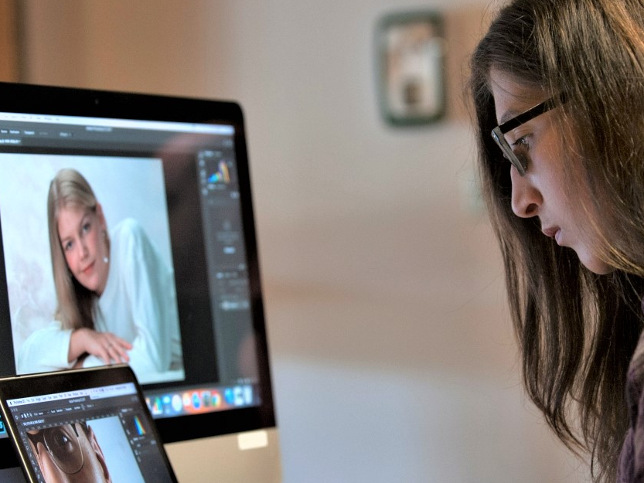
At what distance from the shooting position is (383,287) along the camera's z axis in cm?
328

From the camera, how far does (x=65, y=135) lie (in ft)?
3.85

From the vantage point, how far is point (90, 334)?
3.82 ft

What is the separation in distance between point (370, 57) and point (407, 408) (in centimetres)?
105

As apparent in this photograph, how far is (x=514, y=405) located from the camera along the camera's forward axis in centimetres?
313

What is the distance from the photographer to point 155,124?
1261mm

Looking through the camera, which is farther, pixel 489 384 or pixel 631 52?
pixel 489 384

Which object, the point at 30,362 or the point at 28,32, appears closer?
the point at 30,362

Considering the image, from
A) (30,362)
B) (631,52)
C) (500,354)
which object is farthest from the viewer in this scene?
(500,354)

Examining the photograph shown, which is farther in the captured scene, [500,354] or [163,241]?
[500,354]

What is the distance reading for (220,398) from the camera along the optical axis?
1.27 metres

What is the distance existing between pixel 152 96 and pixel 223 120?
115mm

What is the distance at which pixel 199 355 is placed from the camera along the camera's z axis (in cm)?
126

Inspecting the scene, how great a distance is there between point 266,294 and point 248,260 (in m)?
2.07

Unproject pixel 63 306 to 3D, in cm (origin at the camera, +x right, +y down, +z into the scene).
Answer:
(-26, 7, 115)

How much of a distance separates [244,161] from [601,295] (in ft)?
1.52

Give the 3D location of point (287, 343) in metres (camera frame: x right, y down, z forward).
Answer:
(-0.10, 0.31, 3.39)

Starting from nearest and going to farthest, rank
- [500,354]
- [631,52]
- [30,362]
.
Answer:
[631,52] → [30,362] → [500,354]

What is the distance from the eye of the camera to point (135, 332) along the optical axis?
120cm

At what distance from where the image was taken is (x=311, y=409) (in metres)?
3.36

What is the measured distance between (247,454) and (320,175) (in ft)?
6.97

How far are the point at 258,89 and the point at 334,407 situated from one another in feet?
3.28

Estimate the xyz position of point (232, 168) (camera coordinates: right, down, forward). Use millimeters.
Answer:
(-106, -87, 1336)
